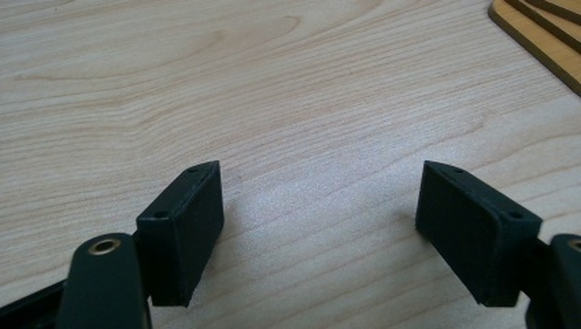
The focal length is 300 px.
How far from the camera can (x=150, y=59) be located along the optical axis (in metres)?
0.14

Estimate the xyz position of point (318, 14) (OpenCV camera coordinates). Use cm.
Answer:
(1.5, -8.2, 16.1)

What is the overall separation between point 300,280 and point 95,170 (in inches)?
3.51

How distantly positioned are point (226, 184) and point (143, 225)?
5.1 centimetres

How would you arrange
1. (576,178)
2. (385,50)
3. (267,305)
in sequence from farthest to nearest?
(385,50), (576,178), (267,305)

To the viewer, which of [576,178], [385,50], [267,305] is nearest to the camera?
[267,305]

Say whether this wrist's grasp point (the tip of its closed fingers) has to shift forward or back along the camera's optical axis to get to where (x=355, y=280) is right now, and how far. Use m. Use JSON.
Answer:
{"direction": "back", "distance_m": 0.018}

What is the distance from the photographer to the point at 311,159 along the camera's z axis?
0.12 meters

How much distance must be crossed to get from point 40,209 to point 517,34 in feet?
0.74

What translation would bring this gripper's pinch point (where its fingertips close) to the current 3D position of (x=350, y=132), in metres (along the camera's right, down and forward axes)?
(0.015, -0.021, 0.010)

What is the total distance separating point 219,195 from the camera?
0.09 m

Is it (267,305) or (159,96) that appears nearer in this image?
(267,305)

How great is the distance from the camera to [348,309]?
9.2 cm

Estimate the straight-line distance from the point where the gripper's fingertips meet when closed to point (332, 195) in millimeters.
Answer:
8

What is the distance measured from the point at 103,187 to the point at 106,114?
36 millimetres

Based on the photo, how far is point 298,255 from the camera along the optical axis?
0.327 feet

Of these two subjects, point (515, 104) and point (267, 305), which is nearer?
point (267, 305)

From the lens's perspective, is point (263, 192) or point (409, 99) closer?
point (263, 192)

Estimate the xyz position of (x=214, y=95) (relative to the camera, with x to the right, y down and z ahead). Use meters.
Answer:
(-0.034, -0.031, 0.134)

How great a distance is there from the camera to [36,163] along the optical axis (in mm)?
117

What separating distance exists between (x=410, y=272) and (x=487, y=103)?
86 mm

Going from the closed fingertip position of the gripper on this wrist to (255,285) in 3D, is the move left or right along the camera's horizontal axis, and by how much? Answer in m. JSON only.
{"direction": "left", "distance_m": 0.021}

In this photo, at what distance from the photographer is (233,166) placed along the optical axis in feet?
0.38

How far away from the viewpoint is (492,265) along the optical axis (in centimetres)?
6.3

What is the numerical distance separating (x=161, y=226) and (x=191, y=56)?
0.357 feet

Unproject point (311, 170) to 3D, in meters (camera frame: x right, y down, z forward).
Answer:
(0.008, 0.002, 0.115)

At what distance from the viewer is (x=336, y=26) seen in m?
0.16
